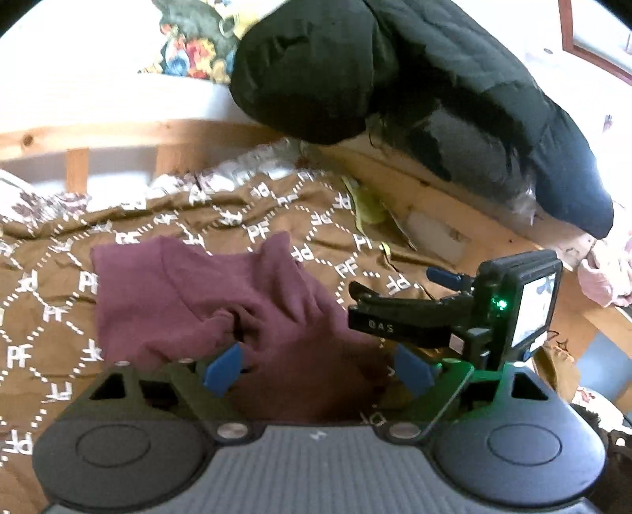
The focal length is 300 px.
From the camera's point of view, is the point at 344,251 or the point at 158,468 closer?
the point at 158,468

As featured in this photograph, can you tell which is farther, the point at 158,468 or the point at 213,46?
the point at 213,46

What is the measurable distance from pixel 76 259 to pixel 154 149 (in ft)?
1.030

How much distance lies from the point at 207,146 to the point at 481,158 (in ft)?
1.710

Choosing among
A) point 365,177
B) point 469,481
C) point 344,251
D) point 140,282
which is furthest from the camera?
point 365,177

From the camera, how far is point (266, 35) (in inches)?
12.01

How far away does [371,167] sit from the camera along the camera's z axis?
59.6 centimetres

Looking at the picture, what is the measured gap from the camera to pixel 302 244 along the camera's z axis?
43.6 cm

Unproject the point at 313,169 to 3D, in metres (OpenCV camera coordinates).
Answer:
(-0.012, -0.199, 0.533)

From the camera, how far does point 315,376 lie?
272 mm

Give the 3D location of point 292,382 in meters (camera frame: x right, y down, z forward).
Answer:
(-0.025, 0.101, 0.263)

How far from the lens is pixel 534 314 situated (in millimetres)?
168

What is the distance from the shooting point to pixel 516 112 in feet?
0.883

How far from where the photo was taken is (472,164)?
38.9 centimetres

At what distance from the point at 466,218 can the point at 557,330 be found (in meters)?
0.267

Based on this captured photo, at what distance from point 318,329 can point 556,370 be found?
303 mm

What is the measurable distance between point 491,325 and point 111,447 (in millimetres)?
201

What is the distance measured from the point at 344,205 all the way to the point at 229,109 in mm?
383

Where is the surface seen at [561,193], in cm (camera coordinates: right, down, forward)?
(35.4, -11.7, 30.7)

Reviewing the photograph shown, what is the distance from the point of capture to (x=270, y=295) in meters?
0.348

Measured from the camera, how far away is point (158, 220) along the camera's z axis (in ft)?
1.187

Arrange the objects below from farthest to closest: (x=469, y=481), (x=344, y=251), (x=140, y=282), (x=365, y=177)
(x=365, y=177)
(x=344, y=251)
(x=140, y=282)
(x=469, y=481)

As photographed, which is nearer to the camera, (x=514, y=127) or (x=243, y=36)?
(x=514, y=127)
